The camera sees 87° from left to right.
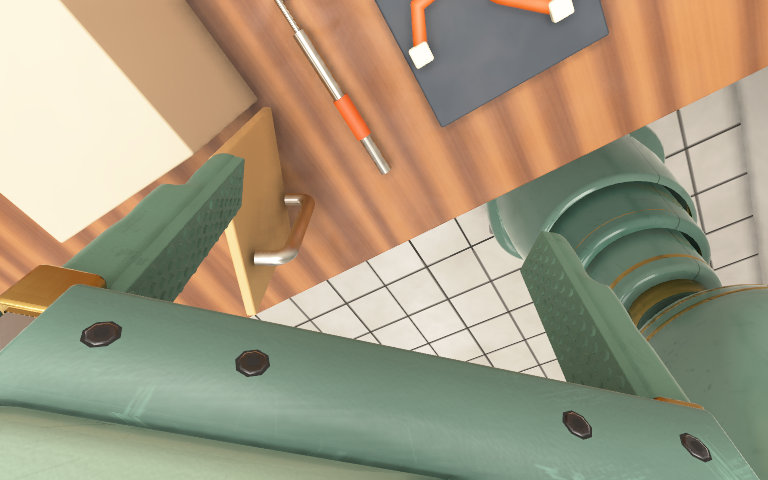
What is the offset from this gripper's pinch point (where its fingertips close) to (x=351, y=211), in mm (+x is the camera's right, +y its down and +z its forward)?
(-37, -22, 271)

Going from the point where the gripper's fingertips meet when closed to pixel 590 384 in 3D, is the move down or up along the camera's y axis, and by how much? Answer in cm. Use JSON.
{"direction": "down", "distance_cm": 4.7}

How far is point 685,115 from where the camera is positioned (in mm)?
1193

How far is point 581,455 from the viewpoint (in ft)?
0.192

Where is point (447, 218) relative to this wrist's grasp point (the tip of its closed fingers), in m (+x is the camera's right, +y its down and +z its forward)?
(0.064, -0.014, 0.273)

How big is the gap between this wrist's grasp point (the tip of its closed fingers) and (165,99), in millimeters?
181

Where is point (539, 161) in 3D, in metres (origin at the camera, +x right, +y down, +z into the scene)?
(0.150, -0.076, 0.390)

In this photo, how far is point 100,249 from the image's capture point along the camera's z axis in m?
0.086

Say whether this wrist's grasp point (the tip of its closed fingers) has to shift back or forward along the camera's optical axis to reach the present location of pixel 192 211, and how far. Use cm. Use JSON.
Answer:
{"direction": "back", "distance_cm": 4.5}

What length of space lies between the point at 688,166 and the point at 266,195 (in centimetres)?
142.6

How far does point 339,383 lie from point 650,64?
0.404 metres

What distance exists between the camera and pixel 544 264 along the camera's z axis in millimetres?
145

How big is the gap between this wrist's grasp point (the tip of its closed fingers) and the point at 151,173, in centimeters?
18.3

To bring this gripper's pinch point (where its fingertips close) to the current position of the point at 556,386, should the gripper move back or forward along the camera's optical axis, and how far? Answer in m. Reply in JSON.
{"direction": "back", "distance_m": 0.084}

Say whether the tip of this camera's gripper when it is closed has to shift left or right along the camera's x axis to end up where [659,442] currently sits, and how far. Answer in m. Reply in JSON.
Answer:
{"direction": "right", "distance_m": 0.041}

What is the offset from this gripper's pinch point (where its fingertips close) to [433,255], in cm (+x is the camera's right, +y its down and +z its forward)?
(17.8, 6.5, 132.7)

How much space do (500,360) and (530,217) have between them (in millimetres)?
1108

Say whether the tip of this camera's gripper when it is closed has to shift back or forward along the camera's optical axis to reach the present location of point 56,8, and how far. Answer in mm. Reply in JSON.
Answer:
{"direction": "forward", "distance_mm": 53}

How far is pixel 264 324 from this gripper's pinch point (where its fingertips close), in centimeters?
9.4

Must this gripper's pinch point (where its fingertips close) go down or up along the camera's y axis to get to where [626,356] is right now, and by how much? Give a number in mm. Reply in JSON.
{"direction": "down", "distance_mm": 38}
